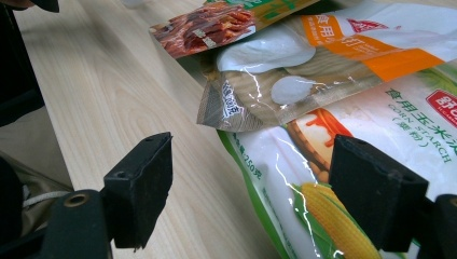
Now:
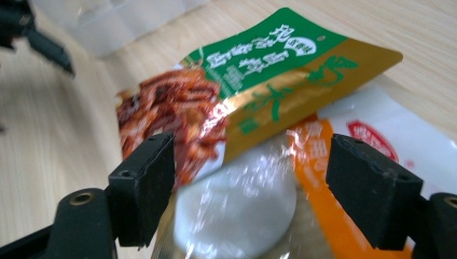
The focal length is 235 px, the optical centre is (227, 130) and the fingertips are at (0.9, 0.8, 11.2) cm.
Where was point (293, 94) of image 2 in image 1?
out of view
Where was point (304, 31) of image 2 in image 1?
out of view
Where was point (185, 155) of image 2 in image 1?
[223, 36]
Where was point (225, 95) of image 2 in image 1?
[249, 7]
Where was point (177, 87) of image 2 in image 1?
[206, 12]
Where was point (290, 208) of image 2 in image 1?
[306, 56]
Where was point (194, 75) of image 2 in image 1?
[219, 4]
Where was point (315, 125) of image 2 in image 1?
[323, 16]
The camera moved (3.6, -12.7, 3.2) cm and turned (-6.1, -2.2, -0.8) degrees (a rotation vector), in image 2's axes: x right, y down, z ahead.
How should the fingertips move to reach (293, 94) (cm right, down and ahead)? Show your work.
In image 1: out of view, so can't triangulate
Estimated depth ≈ 18.7 cm
Right of the camera = (x − centre x) × depth / focal length = (293 − 227) × 18.7 / 235 = 5.3 cm
Down from the camera = (y − centre y) × depth / focal length = (94 − 130) × 18.7 / 235 = -2.9 cm
From the fingertips = (right, down, depth) − fingertips = (5.3, -2.9, 18.7) − (0.9, 0.8, 11.2) = (4.4, -3.7, 7.5) cm
If I closed now, would that point be between the fingertips? no
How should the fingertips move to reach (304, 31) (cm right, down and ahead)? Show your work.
In image 1: out of view, so can't triangulate
Estimated depth ≈ 24.5 cm
Right of the camera = (x − centre x) × depth / focal length = (304 − 227) × 24.5 / 235 = 8.0 cm
Down from the camera = (y − centre y) × depth / focal length = (31 − 130) × 24.5 / 235 = -10.3 cm
From the fingertips = (right, down, depth) − fingertips = (8.0, -10.3, 24.5) − (0.9, 0.8, 11.2) = (7.1, -11.1, 13.3) cm
If I closed now, would that point be between the fingertips? no
